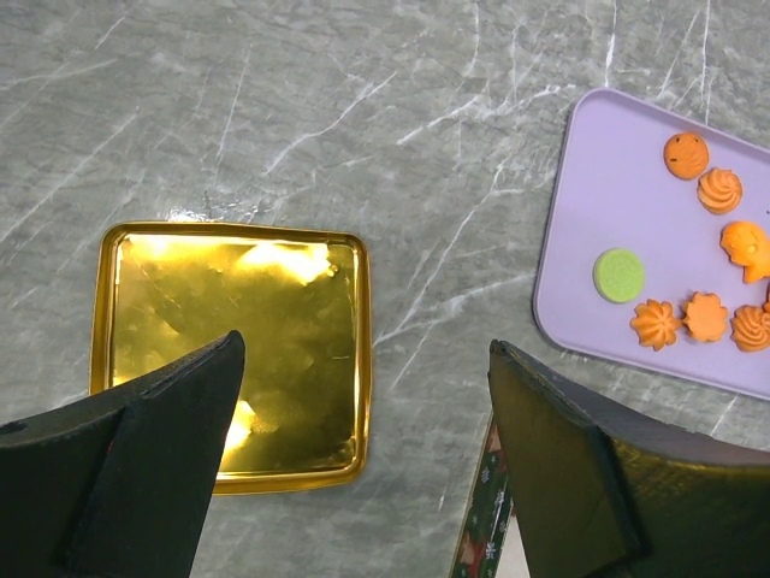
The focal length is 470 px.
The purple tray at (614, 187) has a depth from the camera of 0.398 metres.
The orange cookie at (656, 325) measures 0.034 metres across.
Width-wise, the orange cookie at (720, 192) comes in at 0.037 metres.
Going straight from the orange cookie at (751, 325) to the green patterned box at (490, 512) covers 0.289 metres.
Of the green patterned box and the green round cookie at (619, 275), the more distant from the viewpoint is the green round cookie.
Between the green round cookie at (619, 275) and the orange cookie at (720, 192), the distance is 0.129 metres.
